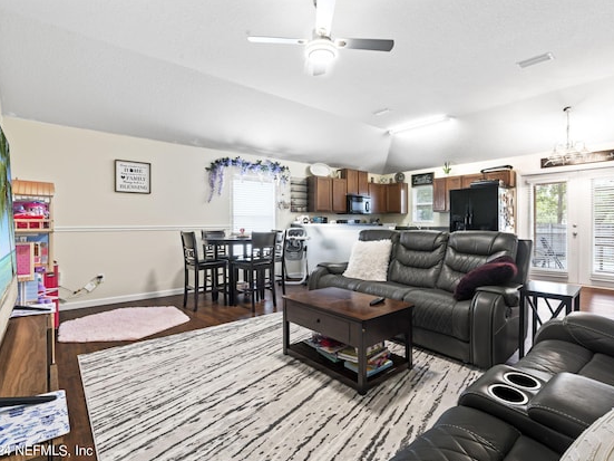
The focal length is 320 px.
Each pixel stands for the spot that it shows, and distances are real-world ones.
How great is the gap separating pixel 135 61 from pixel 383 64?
2.71 m

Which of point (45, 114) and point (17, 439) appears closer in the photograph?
point (17, 439)

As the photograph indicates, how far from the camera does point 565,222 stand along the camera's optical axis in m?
5.51

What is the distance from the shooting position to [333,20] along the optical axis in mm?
2867

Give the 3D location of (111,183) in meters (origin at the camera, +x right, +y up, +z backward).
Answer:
(-2.62, 0.63, -4.57)

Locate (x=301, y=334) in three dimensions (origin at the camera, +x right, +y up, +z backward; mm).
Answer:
(-44, -1011, -3157)

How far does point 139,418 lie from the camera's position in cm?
189

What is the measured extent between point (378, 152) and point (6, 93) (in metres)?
5.80

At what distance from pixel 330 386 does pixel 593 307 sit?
3.99 meters

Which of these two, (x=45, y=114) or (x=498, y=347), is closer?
(x=498, y=347)

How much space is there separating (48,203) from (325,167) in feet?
15.4

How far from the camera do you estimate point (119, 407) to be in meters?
2.00

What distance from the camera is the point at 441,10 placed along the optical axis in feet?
8.59

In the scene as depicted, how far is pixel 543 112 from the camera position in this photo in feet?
15.4

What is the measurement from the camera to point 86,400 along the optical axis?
212 centimetres

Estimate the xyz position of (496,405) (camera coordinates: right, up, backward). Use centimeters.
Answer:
(62, -57, -101)

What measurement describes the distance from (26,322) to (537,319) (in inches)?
143

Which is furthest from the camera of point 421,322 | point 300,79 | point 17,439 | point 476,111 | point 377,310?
point 476,111

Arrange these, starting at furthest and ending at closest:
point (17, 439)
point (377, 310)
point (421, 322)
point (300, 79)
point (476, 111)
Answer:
point (476, 111) → point (300, 79) → point (421, 322) → point (377, 310) → point (17, 439)

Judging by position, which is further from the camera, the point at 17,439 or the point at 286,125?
the point at 286,125

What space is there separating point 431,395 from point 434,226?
5.75 meters

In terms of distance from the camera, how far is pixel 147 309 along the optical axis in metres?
4.15

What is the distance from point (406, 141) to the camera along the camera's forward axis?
6562 mm
